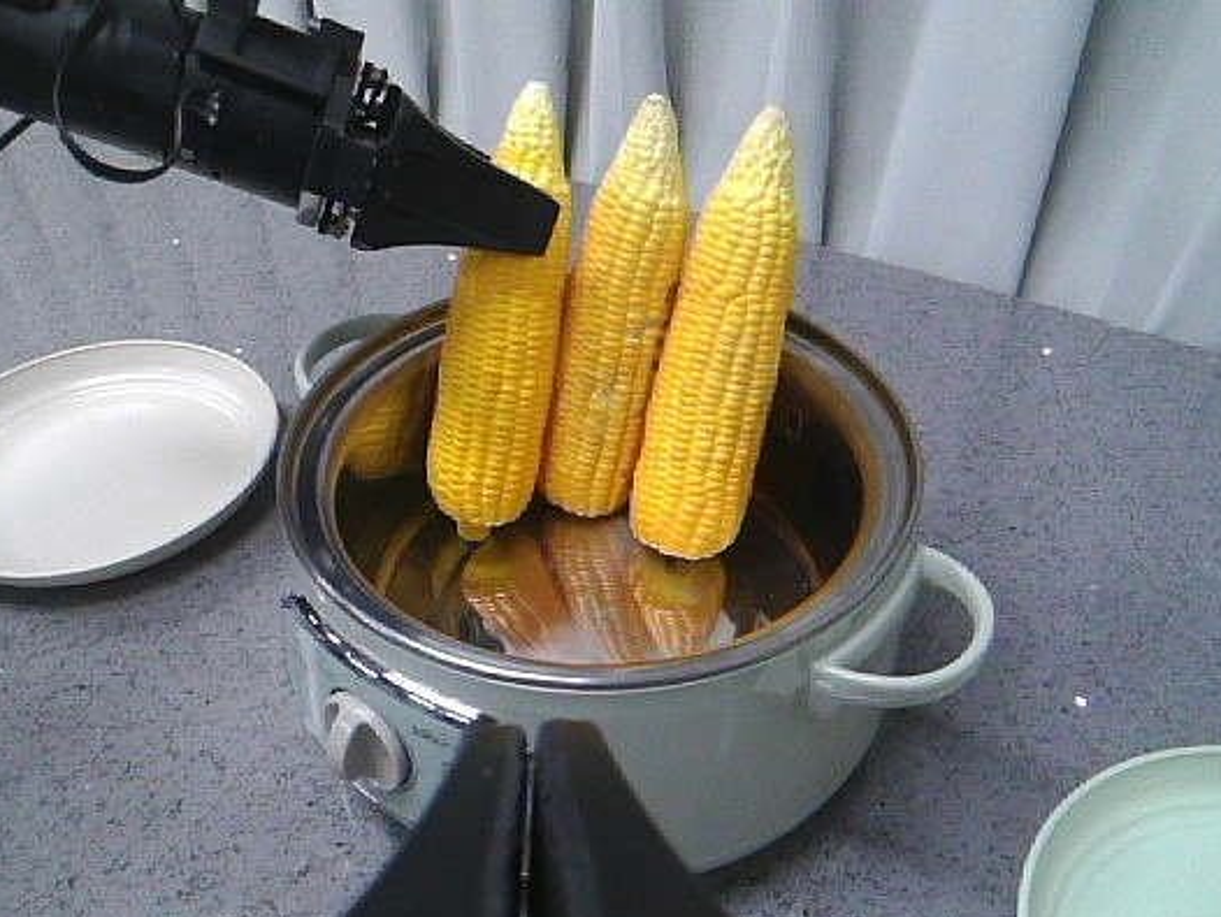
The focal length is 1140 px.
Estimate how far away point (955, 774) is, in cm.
46.9
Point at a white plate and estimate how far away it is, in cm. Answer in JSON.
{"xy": [98, 458], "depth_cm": 64.5}
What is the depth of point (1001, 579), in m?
0.550
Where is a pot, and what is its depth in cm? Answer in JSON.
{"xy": [732, 674], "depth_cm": 34.9}
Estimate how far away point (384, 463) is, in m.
0.488
